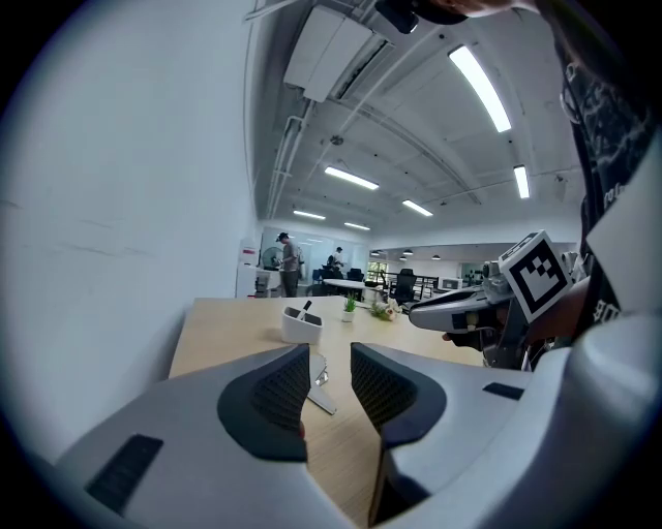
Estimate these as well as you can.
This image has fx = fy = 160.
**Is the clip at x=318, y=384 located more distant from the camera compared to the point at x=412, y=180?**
No.

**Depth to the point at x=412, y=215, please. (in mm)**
5117 millimeters.

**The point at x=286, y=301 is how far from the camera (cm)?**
91.7 centimeters.

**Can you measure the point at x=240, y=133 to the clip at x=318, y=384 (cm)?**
179.2 centimeters.

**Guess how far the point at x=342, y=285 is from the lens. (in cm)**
239.2 centimeters.

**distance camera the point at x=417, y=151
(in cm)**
262.3 centimeters.

